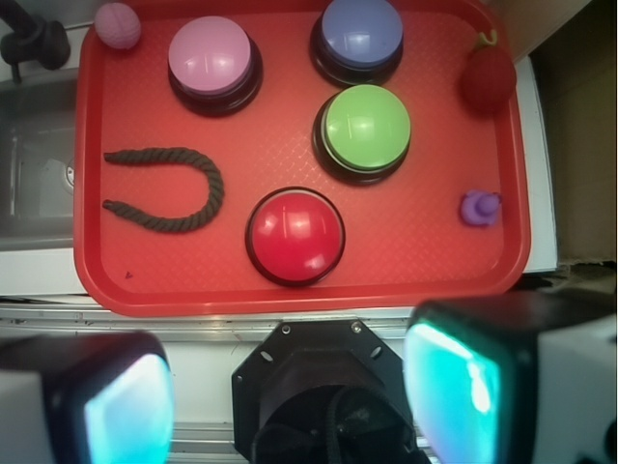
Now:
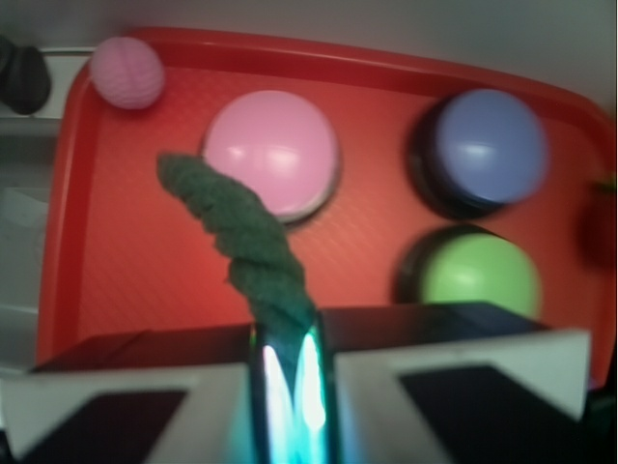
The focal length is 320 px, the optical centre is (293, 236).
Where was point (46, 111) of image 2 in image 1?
[68, 65]
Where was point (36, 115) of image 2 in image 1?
[61, 68]
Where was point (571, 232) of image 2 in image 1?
[455, 90]
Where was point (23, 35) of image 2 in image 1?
[48, 18]
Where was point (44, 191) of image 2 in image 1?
[72, 113]
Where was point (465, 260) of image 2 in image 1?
[349, 102]
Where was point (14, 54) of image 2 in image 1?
[46, 26]
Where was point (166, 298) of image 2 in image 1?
[156, 166]
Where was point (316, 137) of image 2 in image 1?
[237, 39]
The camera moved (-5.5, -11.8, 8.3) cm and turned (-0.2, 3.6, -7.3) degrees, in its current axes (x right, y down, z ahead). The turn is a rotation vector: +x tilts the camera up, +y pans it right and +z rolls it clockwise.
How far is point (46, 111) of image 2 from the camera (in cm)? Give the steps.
Match in image 1: (68, 65)
Lens distortion: too large to triangulate
Depth: about 19.5 cm
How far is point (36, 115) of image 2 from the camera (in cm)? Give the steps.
Match in image 1: (61, 68)
Lens distortion: too large to triangulate
Depth: about 19.4 cm
